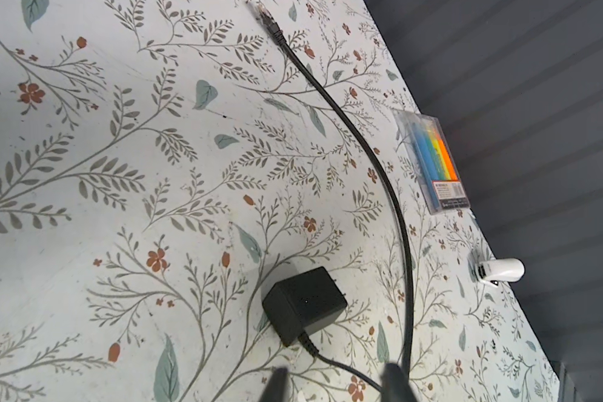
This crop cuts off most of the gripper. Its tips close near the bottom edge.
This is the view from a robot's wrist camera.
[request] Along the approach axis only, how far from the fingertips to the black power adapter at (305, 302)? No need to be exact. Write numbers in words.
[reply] Six inches.
